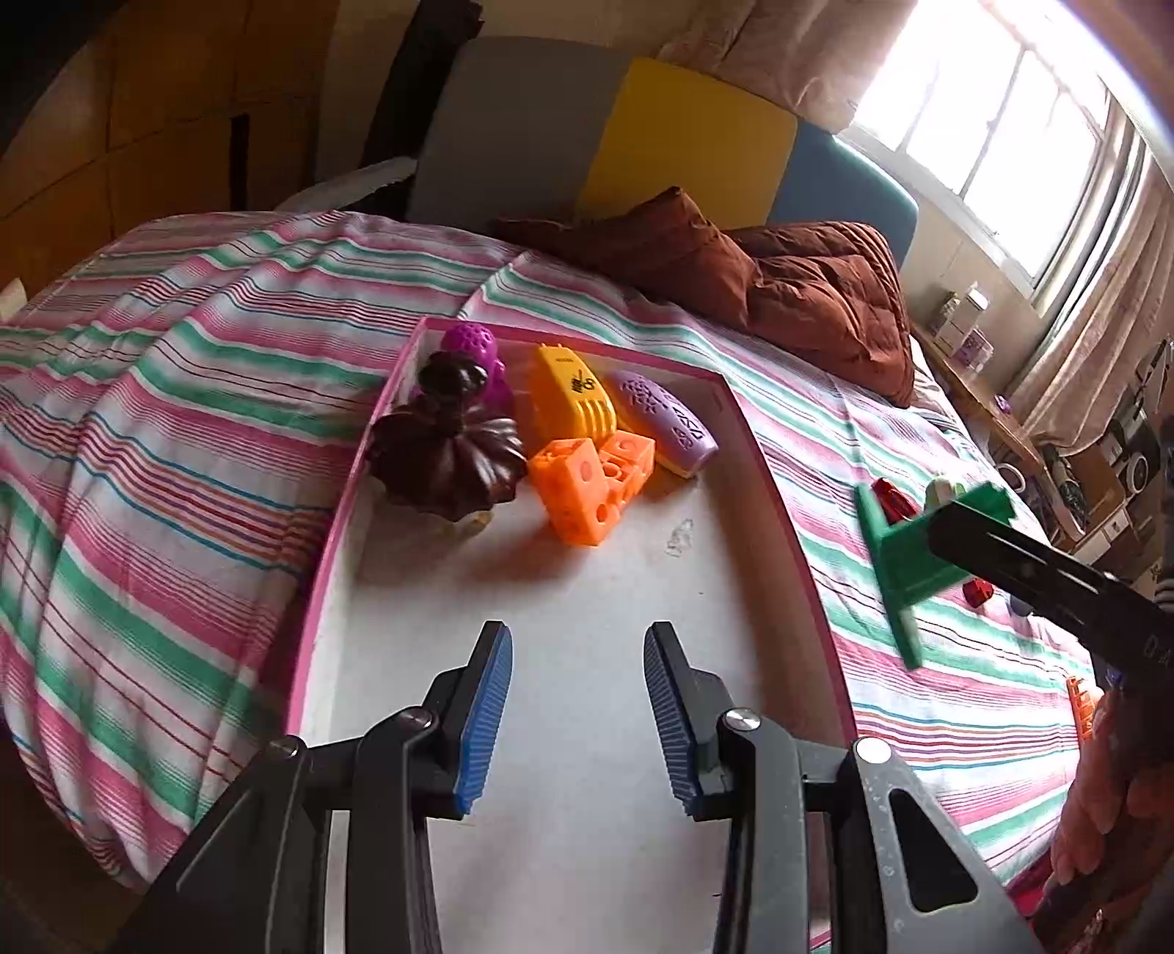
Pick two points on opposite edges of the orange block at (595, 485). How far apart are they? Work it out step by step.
Actual size ≈ 4.0 cm
Edge pixels: (588, 438), (603, 539)
Size in pixels = √((603 - 588)² + (539 - 438)²) = 102 px
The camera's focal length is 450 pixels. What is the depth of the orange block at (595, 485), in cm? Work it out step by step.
Distance from the camera = focal length × actual size / size in pixels = 450 × 4.0 / 102 = 17.6 cm
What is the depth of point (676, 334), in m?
0.347
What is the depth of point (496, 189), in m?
0.762
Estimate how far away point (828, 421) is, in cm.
35.9
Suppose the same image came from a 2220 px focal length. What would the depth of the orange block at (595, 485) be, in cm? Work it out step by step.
Distance from the camera = focal length × actual size / size in pixels = 2220 × 4.0 / 102 = 87.1 cm
